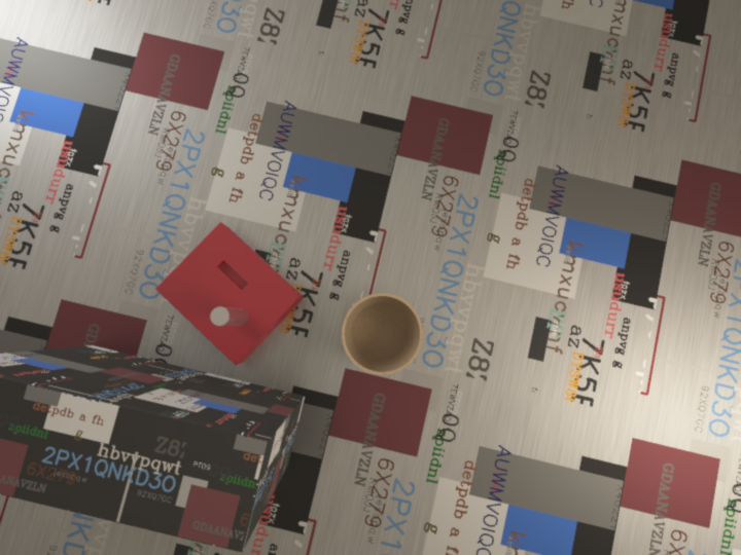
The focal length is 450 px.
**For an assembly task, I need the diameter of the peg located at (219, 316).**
about 1.0 centimetres

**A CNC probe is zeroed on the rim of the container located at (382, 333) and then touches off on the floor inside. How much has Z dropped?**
about 3.7 centimetres

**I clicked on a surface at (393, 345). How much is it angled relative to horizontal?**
about 0 degrees

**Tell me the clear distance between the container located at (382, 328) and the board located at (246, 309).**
about 3.3 centimetres

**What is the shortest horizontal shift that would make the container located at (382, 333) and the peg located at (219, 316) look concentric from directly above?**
about 8.8 centimetres

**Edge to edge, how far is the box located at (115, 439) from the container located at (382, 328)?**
about 4.1 centimetres

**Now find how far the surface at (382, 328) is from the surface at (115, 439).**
about 16.3 centimetres

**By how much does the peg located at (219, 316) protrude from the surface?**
about 4.0 centimetres

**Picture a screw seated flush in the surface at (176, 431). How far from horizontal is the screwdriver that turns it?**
about 90 degrees

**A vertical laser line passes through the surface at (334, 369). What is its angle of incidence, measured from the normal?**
about 0 degrees

